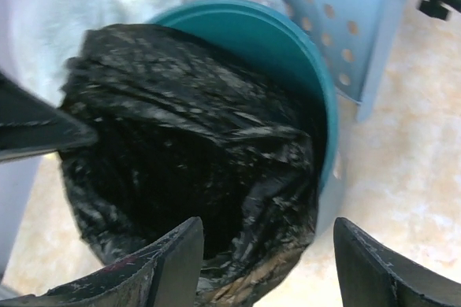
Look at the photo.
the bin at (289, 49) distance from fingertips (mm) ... 195
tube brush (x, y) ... can't see any tube brush
